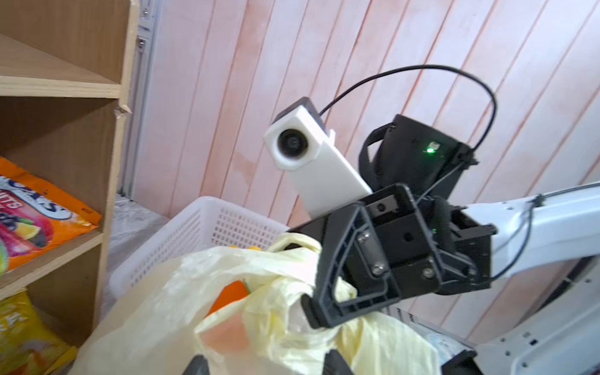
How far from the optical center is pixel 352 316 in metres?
0.16

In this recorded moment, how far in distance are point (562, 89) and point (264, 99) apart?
0.56 m

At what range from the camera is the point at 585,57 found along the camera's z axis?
583mm

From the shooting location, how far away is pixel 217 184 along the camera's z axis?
0.72 meters

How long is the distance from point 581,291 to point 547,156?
0.34 m

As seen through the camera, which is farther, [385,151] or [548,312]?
[548,312]

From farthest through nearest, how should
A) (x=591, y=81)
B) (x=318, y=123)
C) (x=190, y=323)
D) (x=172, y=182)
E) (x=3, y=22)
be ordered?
1. (x=172, y=182)
2. (x=591, y=81)
3. (x=3, y=22)
4. (x=318, y=123)
5. (x=190, y=323)

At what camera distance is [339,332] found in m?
0.16

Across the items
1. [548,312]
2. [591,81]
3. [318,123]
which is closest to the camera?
[318,123]

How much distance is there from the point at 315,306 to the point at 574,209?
297 mm

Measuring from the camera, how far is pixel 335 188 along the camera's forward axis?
217 millimetres

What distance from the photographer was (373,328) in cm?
16.8

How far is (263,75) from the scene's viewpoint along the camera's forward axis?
0.65 m

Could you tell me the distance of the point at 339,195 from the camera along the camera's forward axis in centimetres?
21.9

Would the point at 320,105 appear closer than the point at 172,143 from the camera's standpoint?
Yes

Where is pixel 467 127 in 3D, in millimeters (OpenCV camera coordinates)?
(332, -111, 632)

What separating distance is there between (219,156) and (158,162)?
0.17 meters

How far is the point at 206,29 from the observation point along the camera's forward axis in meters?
0.64

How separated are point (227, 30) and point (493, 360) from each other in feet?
2.32

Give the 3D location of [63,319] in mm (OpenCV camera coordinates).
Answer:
(-305, 160, 328)

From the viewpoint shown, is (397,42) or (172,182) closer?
(397,42)

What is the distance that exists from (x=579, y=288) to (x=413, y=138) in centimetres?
29.0

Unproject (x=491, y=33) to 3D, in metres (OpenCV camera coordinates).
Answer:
(0.346, -0.263, 0.591)
